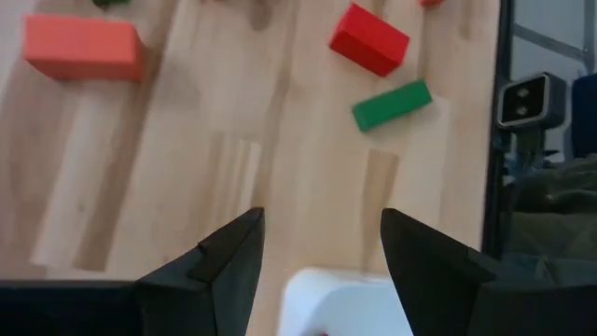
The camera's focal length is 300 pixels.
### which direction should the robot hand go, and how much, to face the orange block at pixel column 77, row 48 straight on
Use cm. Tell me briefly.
Correction is 15.1 centimeters left and 6.4 centimeters up.

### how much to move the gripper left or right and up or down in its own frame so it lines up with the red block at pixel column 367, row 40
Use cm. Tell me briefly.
You'd move 4.5 centimeters right and 7.1 centimeters up.

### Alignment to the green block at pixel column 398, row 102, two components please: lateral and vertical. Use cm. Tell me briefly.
7.6 centimeters right and 2.2 centimeters up in the tool frame.

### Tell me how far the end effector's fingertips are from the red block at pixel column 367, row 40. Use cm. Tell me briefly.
19.2 centimeters away.

